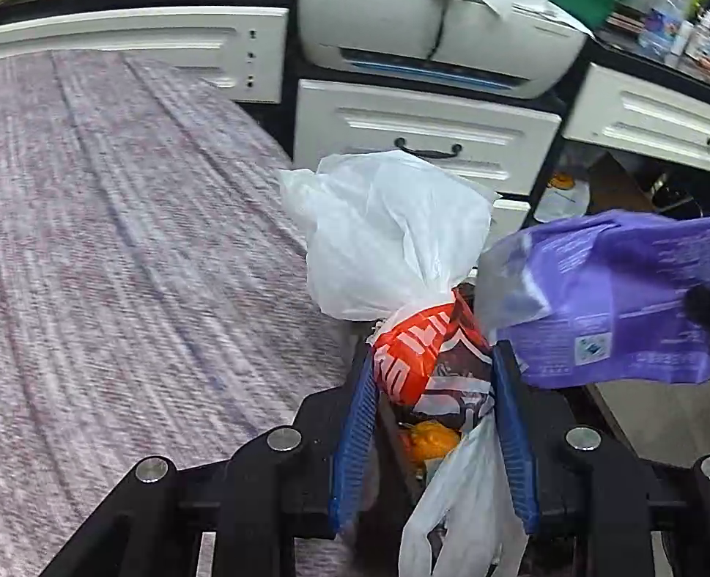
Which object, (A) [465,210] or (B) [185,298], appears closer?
(A) [465,210]

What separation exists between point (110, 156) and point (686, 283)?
0.376 metres

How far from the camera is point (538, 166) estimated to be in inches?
28.78

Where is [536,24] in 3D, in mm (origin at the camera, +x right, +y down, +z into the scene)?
(235, -355, 494)

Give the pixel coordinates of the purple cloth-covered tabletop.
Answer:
(31,226)

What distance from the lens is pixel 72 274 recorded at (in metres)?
0.210

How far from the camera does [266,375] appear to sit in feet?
0.624

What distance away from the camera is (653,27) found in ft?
1.909

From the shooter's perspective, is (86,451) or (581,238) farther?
(581,238)

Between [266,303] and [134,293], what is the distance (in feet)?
0.229

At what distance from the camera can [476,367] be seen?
0.114 m

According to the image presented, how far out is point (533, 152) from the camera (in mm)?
709

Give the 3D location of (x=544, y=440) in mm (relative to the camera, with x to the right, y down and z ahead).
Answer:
(36, 31, 79)

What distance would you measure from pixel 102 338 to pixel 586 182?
1098 mm

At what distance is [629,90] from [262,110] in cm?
61.6

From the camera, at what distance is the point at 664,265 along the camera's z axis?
19.8cm

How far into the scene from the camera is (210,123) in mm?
317
